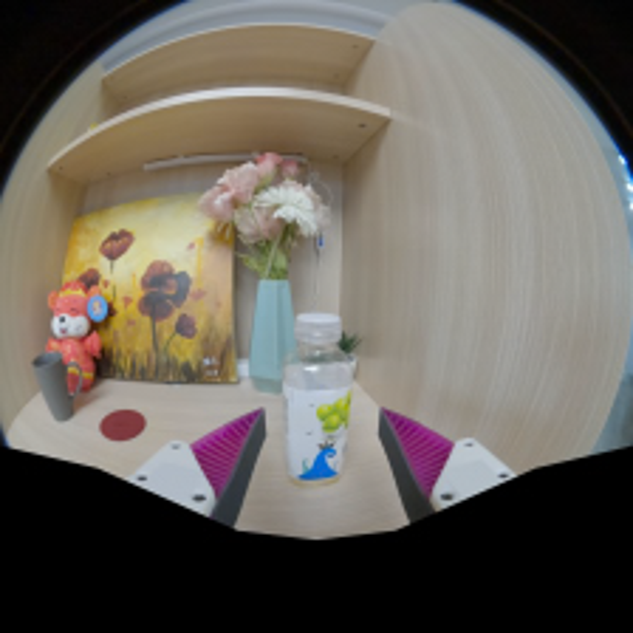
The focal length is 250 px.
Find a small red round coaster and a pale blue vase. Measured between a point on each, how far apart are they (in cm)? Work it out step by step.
Small red round coaster: at (122, 425), depth ≈ 25.7 cm
Pale blue vase: at (272, 320), depth ≈ 40.6 cm
Offset across the image ≈ 27.6 cm
Depth offset = 40.6 - 25.7 = 14.9 cm
Distance = sqrt(offset across the image^2 + depth offset^2) = sqrt(27.6^2 + 14.9^2) = 31.4 cm
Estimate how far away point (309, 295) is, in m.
0.57
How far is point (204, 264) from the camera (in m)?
0.44
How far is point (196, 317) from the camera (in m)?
0.44
